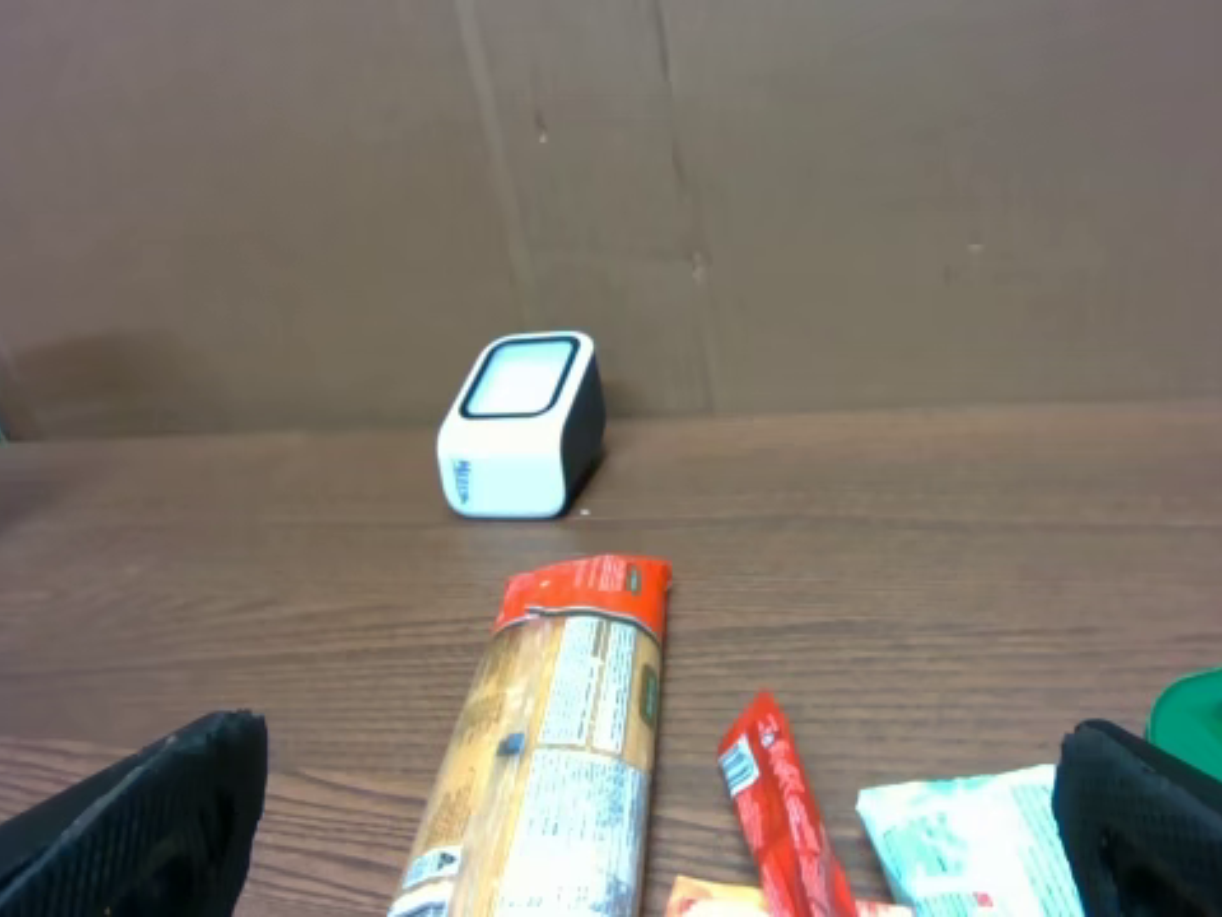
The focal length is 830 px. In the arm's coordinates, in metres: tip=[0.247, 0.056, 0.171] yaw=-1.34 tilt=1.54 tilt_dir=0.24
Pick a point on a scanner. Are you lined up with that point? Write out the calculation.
Scanner: pixel (523, 424)
Going straight down, the gripper lands: below the picture
Gap right in the picture ≈ -0.116 m
Gap up in the picture ≈ 0.412 m
Picture right, in the arm's axes = (cos(yaw), sin(yaw)) = (cos(-1.34), sin(-1.34)) = (0.229, -0.973)
Picture up, in the arm's axes = (-sin(yaw), cos(yaw)) = (0.973, 0.229)
Move = gap right × picture right + gap up × picture up = -0.116 × (0.229, -0.973) + 0.412 × (0.973, 0.229) = (0.374, 0.207) m
Target = tip + move = (0.247, 0.056) + (0.374, 0.207) = (0.621, 0.263) m
Distance to move = √(0.374² + 0.207²) = 0.427 m
Lined up (within 0.02 m)? 0.427 ≥ 0.02, so no
